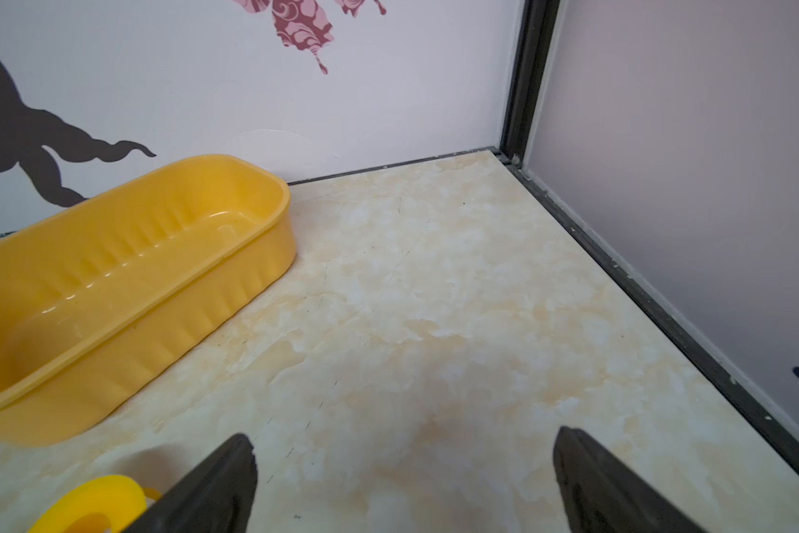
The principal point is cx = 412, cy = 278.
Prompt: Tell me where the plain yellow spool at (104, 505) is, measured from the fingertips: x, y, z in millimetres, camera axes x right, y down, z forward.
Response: -158, 63, 68

